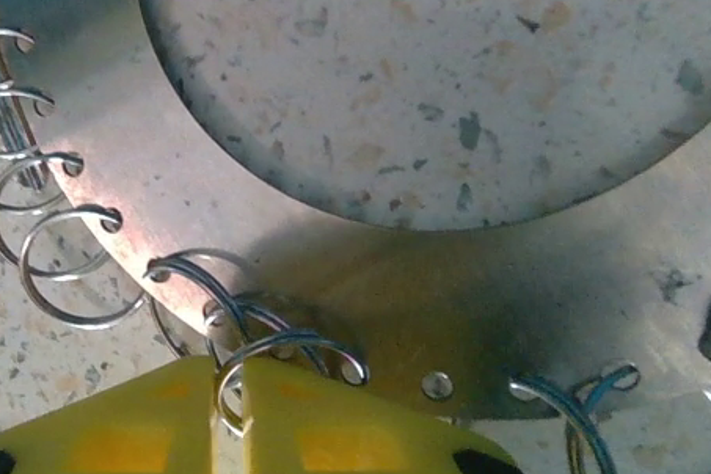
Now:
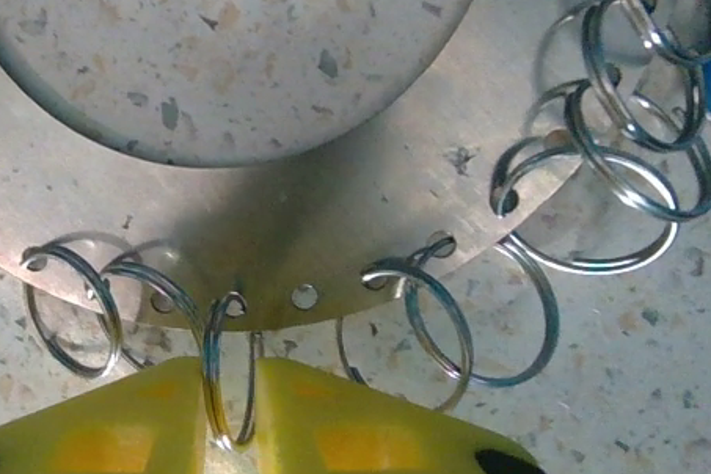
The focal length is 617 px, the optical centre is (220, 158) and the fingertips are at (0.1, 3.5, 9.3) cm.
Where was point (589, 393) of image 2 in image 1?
out of view
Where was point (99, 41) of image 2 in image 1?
[387, 46]
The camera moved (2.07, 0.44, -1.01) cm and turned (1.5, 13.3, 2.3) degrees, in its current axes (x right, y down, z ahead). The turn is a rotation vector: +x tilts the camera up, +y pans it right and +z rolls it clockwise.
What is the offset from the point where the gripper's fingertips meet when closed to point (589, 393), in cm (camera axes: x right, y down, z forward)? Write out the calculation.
Same point in image 1: out of view, so can't triangulate
Depth ~ 9.7 cm
Right of the camera = (x - centre x) * depth / focal length = (589 - 220) * 9.7 / 617 = 5.8 cm
Down from the camera = (y - centre y) * depth / focal length = (393 - 158) * 9.7 / 617 = 3.7 cm
From the fingertips = (right, down, depth) - fingertips = (5.8, 3.7, 9.7) - (0.1, 3.5, 9.3) = (5.7, 0.2, 0.4) cm
Is that point where the fingertips would close? no
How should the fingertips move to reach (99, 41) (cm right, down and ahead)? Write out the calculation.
Same point in image 1: (387, 46)
Lens distortion: small
Corrected for the turn = (387, 46) rotated by (-1.5, -13.3, -2.3) degrees = (235, 63)
Disparity in x = 235 - 99 = 136 px
Pixels from centre = 235 - 220 = 15 px
Depth = (focal length * move right - pixels from centre * move ahead) / disparity = (617 * 2.07 - 15 * (-1.01)) / 136 = (1277.19 - (-15.15)) / 136 = 1292.34 / 136 = 9.5 cm
Right of the camera = (x - centre x) * depth / focal length = (99 - 220) * 9.5 / 617 = -1.9 cm
Down from the camera = (y - centre y) * depth / focal length = (41 - 158) * 9.5 / 617 = -1.8 cm
From the fingertips = (right, down, depth) - fingertips = (-1.9, -1.8, 9.5) - (0.1, 3.5, 9.3) = (-2.0, -5.3, 0.2) cm
Is that point where the fingertips would close? no
